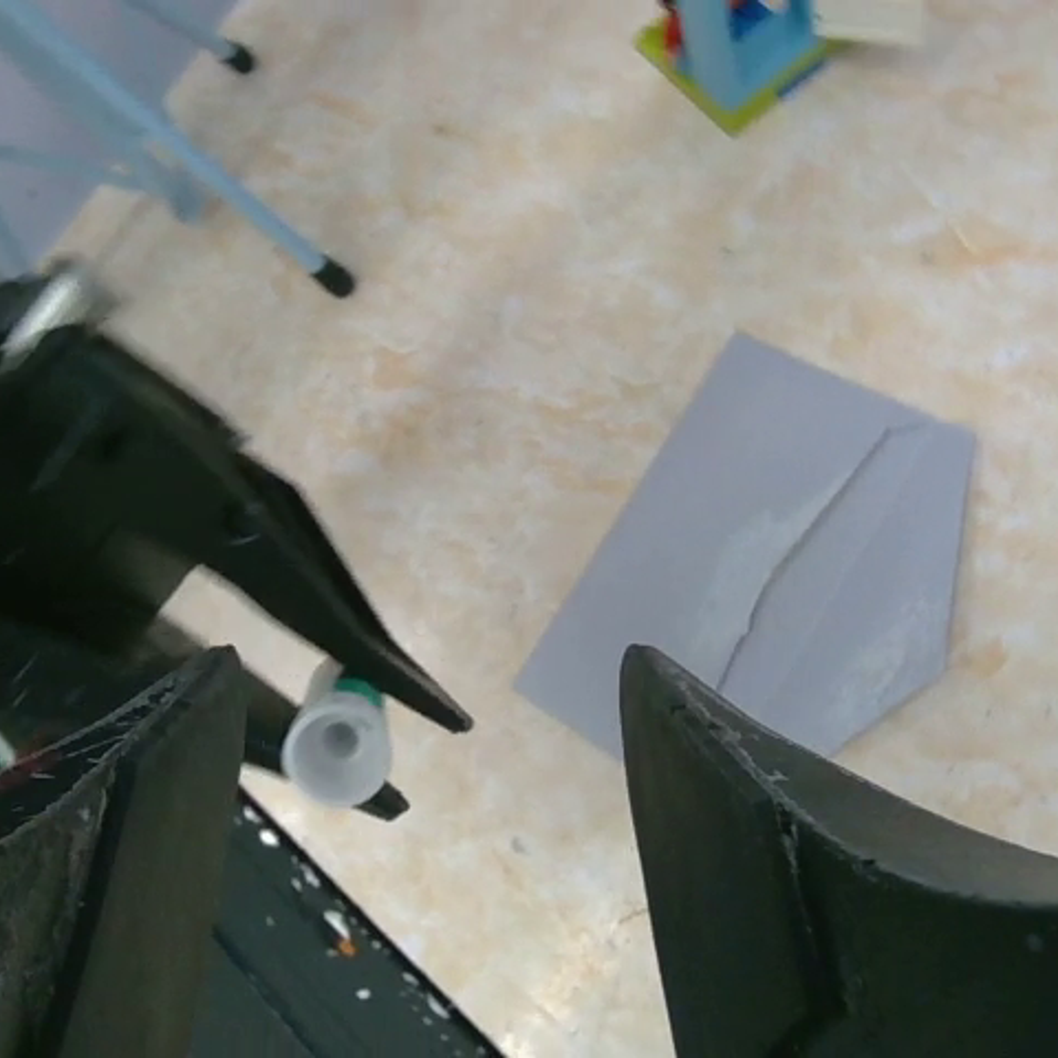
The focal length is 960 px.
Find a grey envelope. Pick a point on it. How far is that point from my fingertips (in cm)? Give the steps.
Where the fingertips would meet: at (431, 667), depth ≈ 14.9 cm
Grey envelope: at (770, 567), depth ≈ 46.4 cm
Ahead = object depth - fingertip depth = 46.4 - 14.9 = 31.5 cm
Right of the fingertips ≈ 15.7 cm
Down from the fingertips ≈ -0.5 cm
Total distance = √(ahead² + right² + down²) = √(31.5² + 15.7² + (-0.5)²) = 35.2 cm
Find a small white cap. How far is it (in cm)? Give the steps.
Position in the image: (336, 750)
Opposite edges: (337, 693), (337, 805)
Size in the image = 805 - 693 = 112 px
Physical size ≈ 2.1 cm
Distance = focal length × physical size / size in the image = 960 × 2.1 / 112 = 18.0 cm
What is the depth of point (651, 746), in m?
0.125
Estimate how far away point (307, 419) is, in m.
0.591
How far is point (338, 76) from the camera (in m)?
0.666
